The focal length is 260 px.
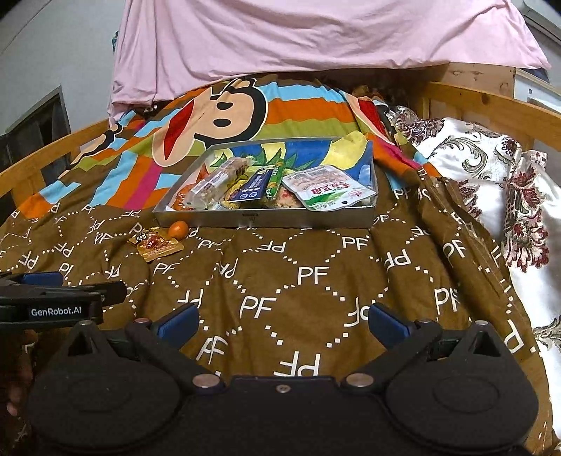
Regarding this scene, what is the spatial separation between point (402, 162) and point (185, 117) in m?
0.542

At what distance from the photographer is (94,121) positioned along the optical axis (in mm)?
1057

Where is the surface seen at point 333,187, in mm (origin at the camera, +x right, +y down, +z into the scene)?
(68, -74, 349)

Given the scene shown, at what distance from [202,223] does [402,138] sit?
442mm

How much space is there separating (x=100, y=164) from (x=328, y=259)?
0.592m

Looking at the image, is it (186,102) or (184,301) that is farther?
(186,102)

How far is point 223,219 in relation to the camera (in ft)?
1.235

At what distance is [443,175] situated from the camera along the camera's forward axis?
0.361 metres

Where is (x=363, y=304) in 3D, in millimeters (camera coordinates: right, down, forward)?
(71, 56, 223)

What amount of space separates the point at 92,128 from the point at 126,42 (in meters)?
0.402

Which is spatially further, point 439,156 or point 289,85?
point 289,85

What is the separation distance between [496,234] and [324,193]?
0.226m

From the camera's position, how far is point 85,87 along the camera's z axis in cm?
93.9

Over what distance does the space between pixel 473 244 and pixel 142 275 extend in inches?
14.69

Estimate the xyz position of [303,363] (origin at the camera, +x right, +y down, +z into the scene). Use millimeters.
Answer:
(15, 94, 186)

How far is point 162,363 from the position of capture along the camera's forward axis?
61 millimetres

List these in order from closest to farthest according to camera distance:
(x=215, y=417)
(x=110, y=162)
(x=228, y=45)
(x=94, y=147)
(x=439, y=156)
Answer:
(x=215, y=417) → (x=439, y=156) → (x=110, y=162) → (x=94, y=147) → (x=228, y=45)

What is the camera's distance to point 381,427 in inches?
1.57

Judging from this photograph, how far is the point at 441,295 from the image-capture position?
7.72 inches

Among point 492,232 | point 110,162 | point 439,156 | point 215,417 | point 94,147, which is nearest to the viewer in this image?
point 215,417

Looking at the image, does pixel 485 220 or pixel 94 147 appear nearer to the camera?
pixel 485 220

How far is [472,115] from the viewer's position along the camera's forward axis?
41.6 centimetres

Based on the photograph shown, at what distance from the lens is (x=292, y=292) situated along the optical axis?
25.0 cm
